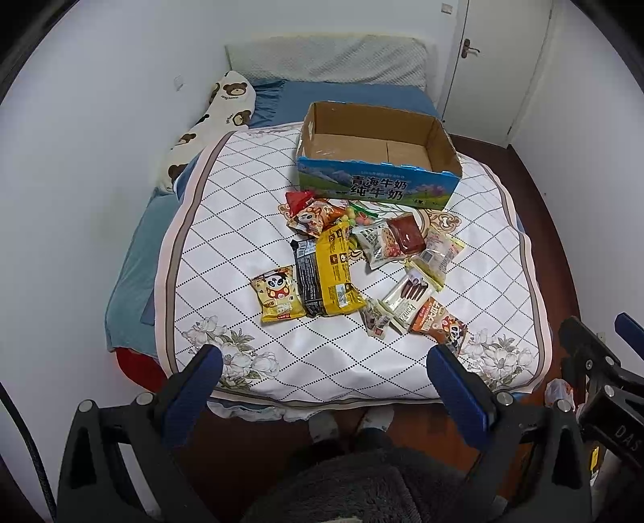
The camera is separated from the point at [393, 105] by 48.7 inches.
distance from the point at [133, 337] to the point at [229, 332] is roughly 21.8 inches
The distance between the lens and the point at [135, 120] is 26.0 inches.
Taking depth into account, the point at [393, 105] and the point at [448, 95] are 29.5 inches apart.
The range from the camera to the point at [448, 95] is 57.0 inches.
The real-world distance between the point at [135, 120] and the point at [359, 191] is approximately 39.3 inches.
